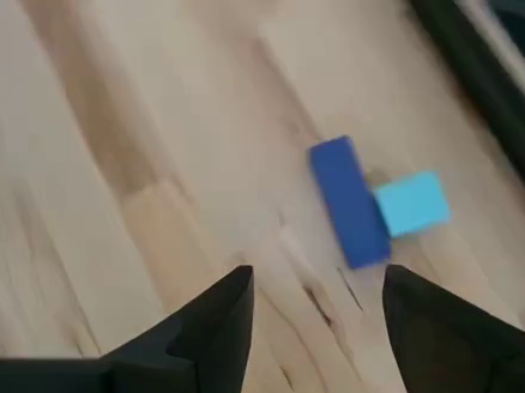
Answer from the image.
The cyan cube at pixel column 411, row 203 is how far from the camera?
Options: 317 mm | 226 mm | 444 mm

226 mm

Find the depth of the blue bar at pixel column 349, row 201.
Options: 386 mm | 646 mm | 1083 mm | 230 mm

230 mm

